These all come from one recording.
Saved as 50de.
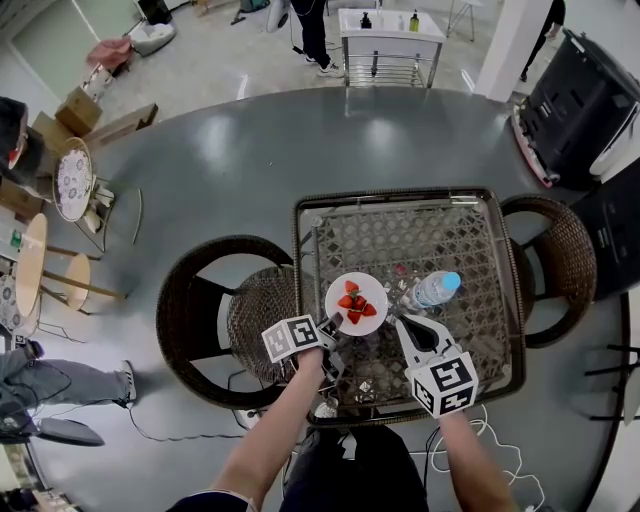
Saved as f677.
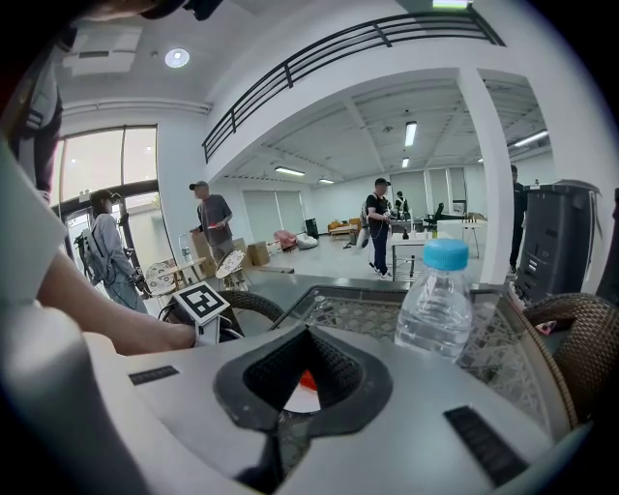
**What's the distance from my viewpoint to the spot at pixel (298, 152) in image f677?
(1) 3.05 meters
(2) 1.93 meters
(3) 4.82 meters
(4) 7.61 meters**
(1) 3.05 meters

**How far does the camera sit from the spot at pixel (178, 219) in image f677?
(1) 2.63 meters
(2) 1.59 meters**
(1) 2.63 meters

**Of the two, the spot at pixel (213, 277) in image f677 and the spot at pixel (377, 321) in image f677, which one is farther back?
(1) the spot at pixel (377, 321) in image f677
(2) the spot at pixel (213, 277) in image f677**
(2) the spot at pixel (213, 277) in image f677

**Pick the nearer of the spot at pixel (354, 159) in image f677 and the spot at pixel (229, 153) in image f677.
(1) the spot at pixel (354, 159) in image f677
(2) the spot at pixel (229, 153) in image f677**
(2) the spot at pixel (229, 153) in image f677

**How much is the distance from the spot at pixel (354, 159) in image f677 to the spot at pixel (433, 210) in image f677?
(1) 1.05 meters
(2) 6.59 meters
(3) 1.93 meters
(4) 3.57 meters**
(4) 3.57 meters

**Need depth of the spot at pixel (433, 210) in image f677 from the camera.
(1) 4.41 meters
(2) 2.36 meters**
(1) 4.41 meters

